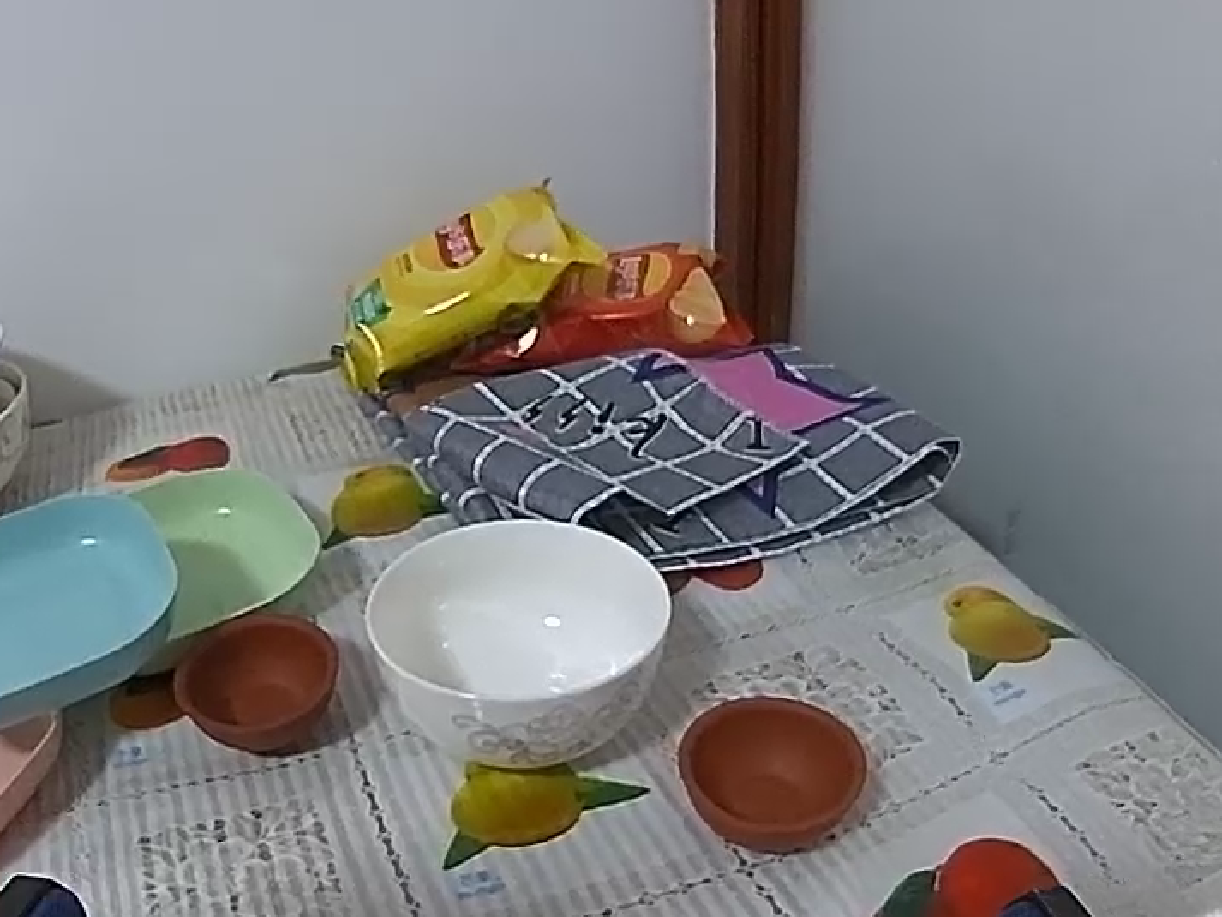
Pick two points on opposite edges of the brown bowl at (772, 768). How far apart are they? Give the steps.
Real size ≈ 7.1 cm
Edge pixels: (681, 773), (866, 773)
Apparent size = 866 − 681 = 185 px
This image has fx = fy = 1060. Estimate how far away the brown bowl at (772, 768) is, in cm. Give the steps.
Depth = focal length × real size / apparent size = 1060 × 7.1 / 185 = 40.7 cm
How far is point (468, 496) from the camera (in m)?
0.550
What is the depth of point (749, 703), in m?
0.412
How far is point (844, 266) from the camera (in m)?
0.790
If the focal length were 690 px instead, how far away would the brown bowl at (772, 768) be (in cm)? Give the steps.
Depth = focal length × real size / apparent size = 690 × 7.1 / 185 = 26.5 cm
